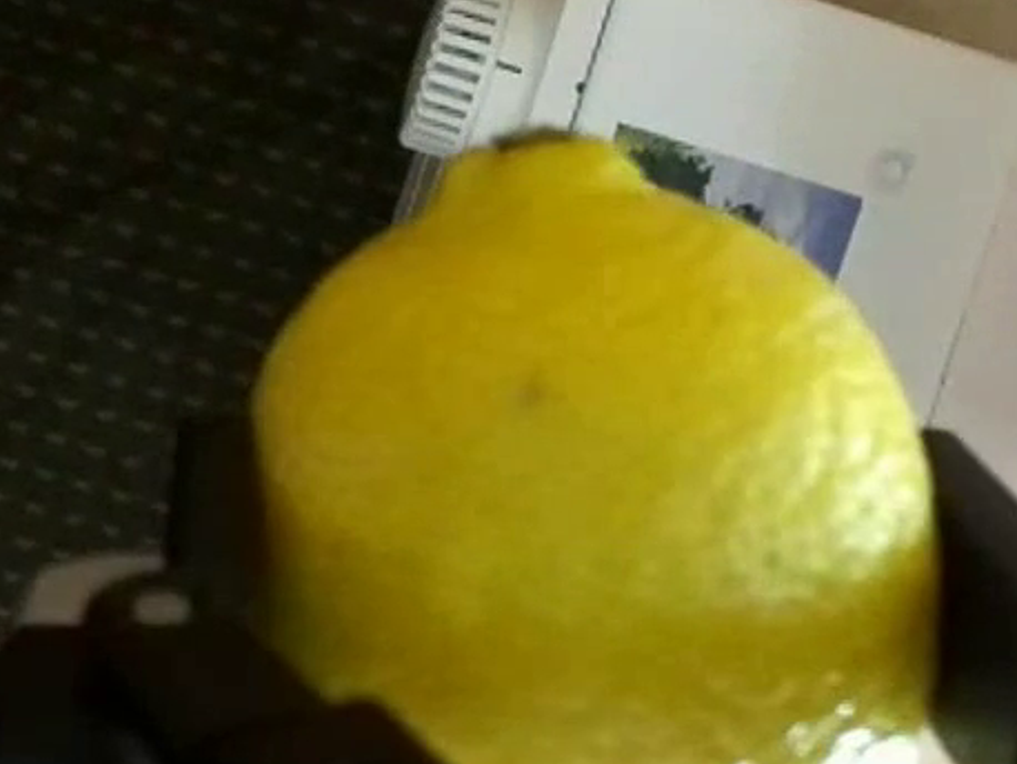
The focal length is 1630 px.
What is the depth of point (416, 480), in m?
0.138
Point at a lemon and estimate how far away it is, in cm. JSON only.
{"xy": [585, 427], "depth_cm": 13.8}
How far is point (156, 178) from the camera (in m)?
1.104
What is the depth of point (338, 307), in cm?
15.3
